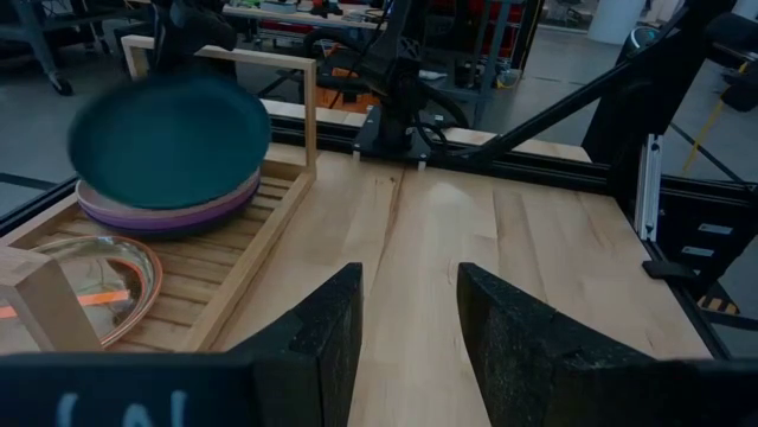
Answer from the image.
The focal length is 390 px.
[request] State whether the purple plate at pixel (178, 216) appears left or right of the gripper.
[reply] left
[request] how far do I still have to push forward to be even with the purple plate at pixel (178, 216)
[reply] 27.5 cm
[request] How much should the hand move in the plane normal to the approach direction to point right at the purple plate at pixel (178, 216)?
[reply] left: 22.1 cm; down: 7.8 cm
